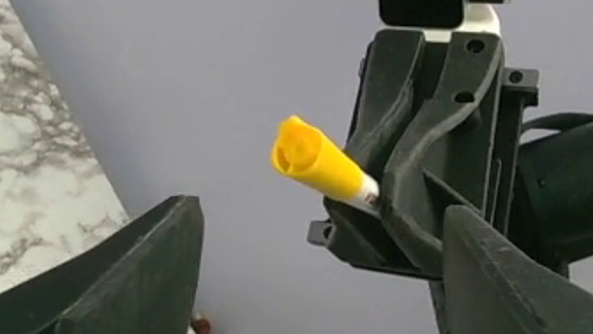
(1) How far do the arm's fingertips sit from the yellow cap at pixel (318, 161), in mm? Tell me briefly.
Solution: I'd put it at 13 millimetres.
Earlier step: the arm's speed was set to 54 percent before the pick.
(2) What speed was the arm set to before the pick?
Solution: The arm's speed was set to 54 percent.
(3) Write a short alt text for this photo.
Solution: A black robot gripper holds a marker-like object with a yellow end in front of a plain grey background.
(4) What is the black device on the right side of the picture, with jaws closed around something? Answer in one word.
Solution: Gripper
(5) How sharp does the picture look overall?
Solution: Slightly soft and low-resolution
